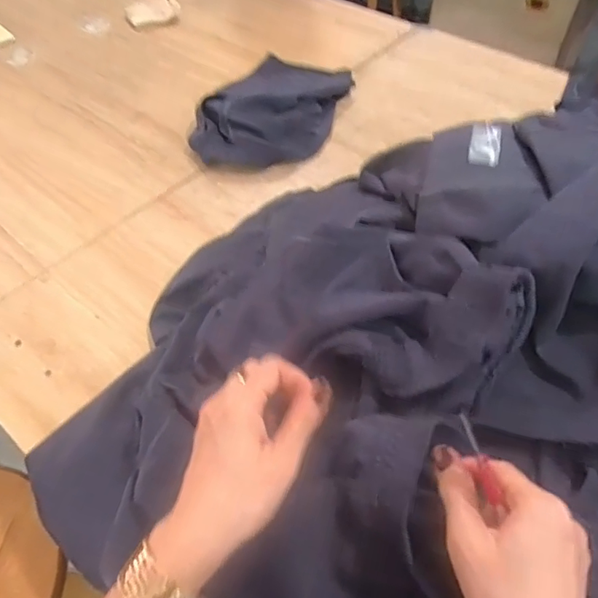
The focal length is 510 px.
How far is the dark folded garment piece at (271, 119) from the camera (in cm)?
93.7
